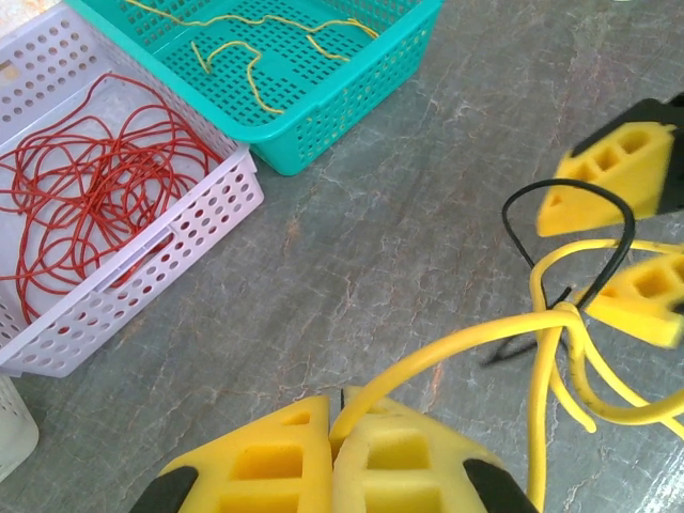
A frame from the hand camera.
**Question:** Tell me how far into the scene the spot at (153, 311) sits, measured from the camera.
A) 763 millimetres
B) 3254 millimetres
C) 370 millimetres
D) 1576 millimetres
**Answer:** C)

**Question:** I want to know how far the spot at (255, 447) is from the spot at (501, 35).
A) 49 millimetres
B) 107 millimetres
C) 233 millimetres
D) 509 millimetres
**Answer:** D)

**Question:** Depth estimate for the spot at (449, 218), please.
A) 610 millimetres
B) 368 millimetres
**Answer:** B)

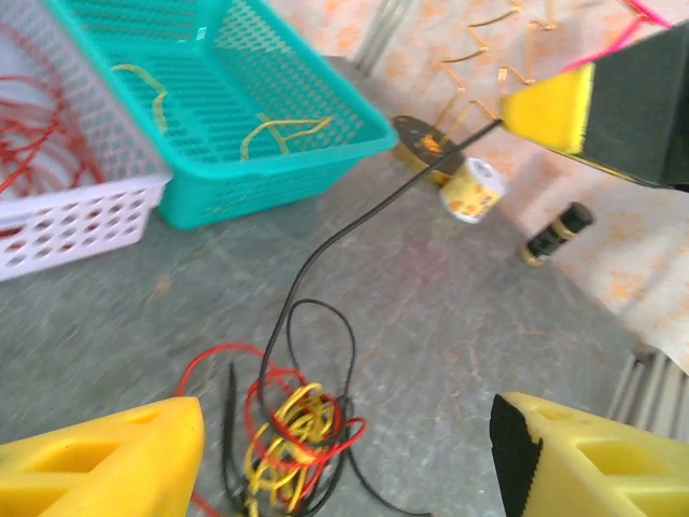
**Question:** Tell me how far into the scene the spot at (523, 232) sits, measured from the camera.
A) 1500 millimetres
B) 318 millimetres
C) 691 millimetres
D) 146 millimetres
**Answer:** C)

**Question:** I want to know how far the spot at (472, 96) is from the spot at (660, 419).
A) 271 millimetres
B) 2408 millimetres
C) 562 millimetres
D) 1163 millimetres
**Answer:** C)

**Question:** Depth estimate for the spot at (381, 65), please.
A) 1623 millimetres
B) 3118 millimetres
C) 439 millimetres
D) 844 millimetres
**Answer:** D)

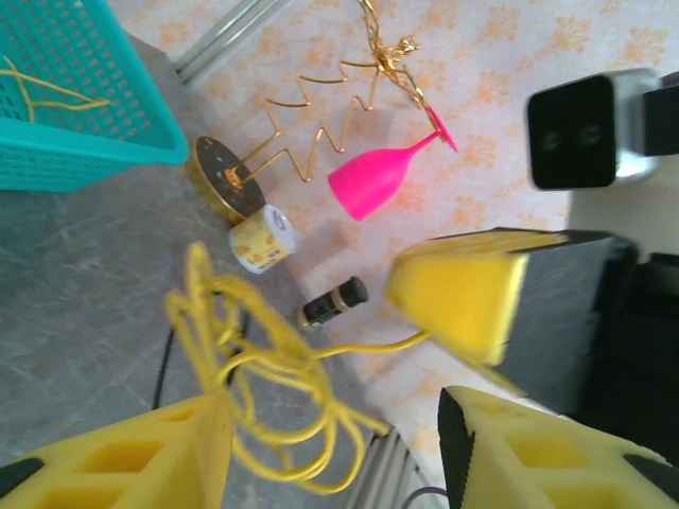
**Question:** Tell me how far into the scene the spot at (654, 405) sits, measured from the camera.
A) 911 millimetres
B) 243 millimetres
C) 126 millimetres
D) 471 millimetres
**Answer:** C)

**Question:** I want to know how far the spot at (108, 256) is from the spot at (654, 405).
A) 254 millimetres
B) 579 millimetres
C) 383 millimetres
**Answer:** C)

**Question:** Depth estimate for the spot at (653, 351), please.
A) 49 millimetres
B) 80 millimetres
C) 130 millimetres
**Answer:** C)

